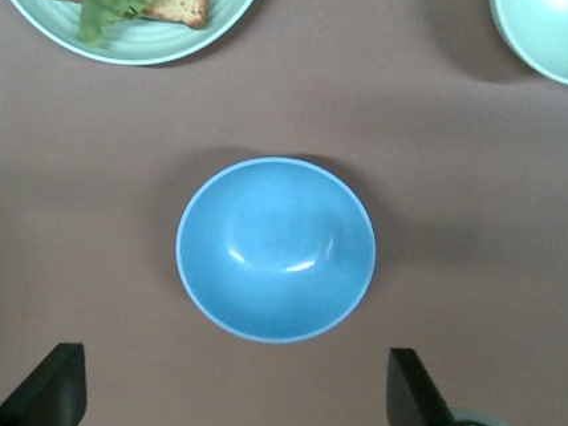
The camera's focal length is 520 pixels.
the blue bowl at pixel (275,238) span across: 13.6cm
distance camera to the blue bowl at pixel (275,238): 39.6cm
